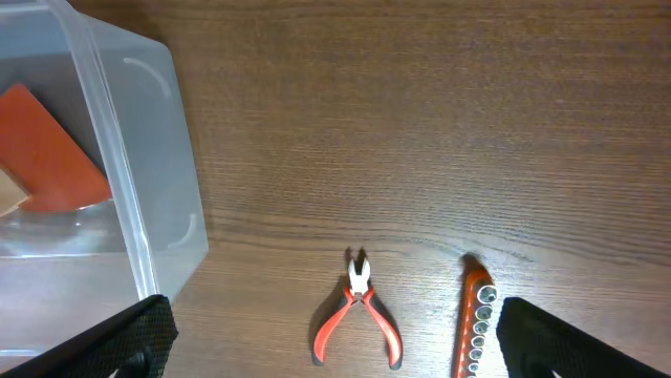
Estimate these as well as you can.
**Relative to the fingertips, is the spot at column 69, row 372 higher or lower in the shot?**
lower

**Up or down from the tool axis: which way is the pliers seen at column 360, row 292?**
down

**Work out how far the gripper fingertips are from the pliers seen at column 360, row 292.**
roughly 0.188m

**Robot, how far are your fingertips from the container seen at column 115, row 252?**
roughly 0.268m

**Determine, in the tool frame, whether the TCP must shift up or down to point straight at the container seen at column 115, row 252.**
down

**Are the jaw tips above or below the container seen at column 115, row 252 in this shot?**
below

